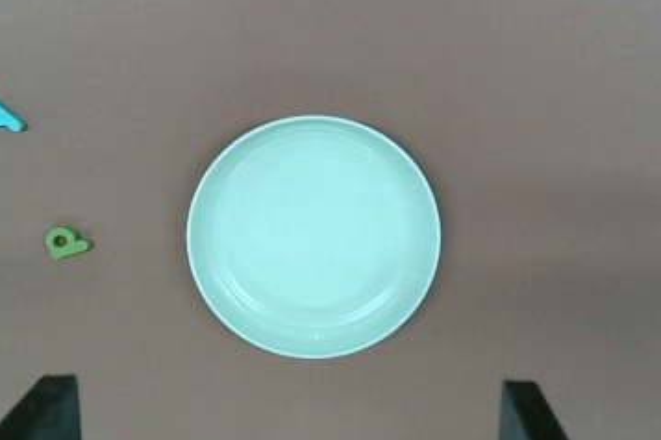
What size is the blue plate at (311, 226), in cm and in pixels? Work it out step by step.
Real size ≈ 19.8 cm
Opposite edges: (187, 237), (439, 237)
Size in the image = 439 - 187 = 252 px
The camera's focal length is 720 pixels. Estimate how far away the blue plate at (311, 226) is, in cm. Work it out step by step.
Distance = focal length · real size / size in the image = 720 · 19.8 / 252 = 56.6 cm
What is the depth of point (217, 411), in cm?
61.1
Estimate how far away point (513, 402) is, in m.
0.14
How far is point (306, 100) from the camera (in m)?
0.57
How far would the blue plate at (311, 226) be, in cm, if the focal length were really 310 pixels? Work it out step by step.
Distance = focal length · real size / size in the image = 310 · 19.8 / 252 = 24.4 cm
